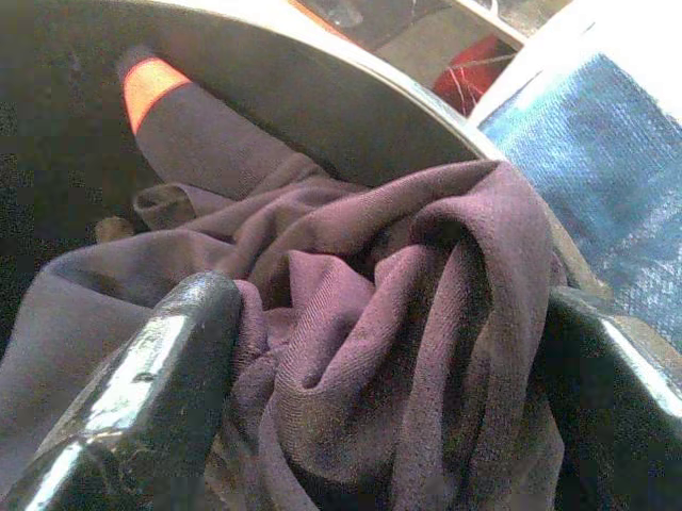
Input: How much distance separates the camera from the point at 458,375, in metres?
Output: ~0.077 metres.
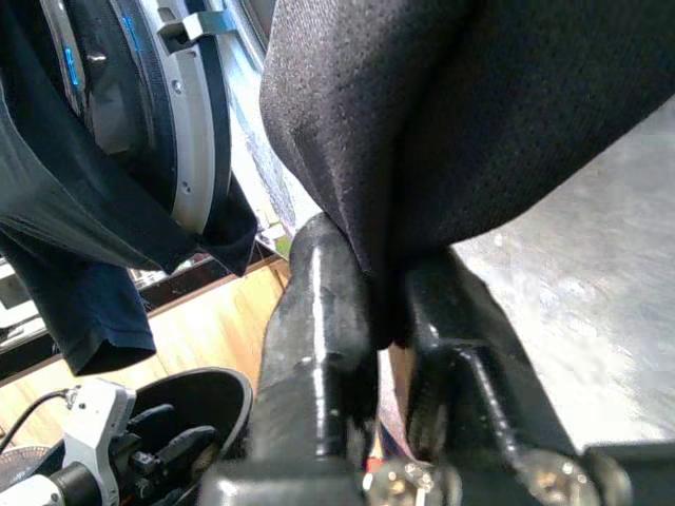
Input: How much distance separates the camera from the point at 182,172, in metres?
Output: ~0.392 metres.
